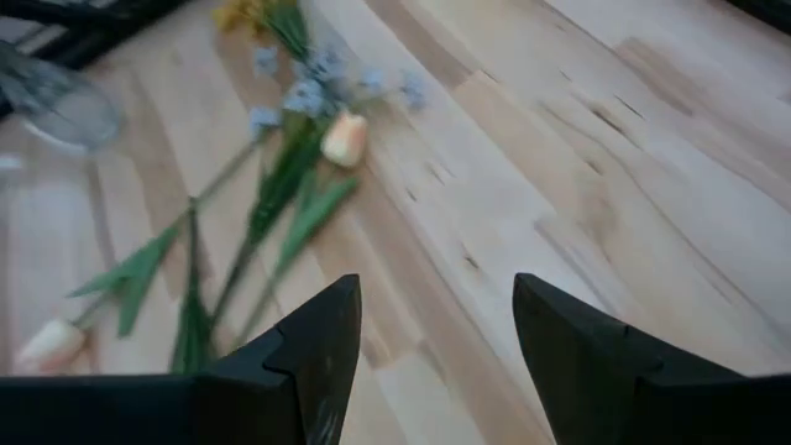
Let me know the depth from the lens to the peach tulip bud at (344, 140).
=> 337 millimeters
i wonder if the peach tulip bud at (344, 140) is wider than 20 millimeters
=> Yes
